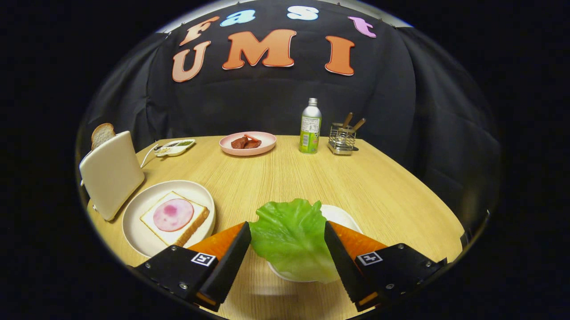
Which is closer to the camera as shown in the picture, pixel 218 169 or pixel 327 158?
pixel 218 169

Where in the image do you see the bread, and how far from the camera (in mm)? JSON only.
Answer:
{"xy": [175, 218], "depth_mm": 152}

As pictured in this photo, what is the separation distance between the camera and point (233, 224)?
191 mm

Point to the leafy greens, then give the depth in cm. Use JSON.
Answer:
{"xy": [292, 238], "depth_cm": 14.7}

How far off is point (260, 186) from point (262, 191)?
0.024m

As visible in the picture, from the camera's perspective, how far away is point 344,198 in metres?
0.259

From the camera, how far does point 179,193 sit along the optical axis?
0.745 feet

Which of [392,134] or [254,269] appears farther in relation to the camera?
[392,134]

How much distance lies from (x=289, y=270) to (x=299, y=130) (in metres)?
0.719

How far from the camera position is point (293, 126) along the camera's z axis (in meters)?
0.733

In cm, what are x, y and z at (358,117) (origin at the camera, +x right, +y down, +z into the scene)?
(37.4, -30.4, 68.6)

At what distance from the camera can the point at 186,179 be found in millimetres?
300

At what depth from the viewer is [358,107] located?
0.654 meters

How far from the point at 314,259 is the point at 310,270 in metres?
0.017

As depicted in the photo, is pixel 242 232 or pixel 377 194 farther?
pixel 377 194

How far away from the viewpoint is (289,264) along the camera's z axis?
122mm

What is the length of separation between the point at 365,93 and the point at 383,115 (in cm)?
16.6

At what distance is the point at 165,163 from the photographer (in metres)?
0.365

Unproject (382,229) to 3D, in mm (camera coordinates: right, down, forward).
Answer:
(145, 113, 171)
